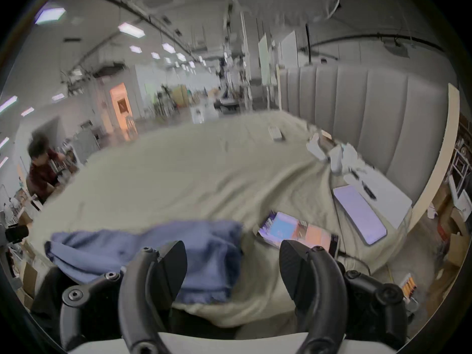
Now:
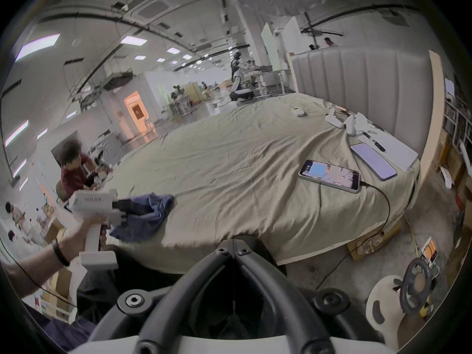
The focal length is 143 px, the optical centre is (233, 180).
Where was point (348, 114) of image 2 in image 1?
[334, 144]
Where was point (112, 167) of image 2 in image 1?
[79, 166]
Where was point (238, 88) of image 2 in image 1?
[224, 97]
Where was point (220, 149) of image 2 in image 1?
[173, 173]
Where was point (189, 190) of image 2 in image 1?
[126, 225]
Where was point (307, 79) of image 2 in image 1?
[293, 96]
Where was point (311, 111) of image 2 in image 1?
[291, 135]
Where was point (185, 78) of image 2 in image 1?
[175, 79]
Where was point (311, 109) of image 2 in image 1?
[291, 132]
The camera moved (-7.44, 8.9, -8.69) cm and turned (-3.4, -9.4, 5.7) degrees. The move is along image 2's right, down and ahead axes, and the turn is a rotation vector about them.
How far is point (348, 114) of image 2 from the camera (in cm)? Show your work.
Same point in image 1: (334, 144)
Lens distortion: too large to triangulate
Depth ≈ 50.4 cm
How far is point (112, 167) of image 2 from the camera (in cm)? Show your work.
Same point in image 1: (79, 166)
Lens distortion: too large to triangulate
Depth ≈ 107.4 cm
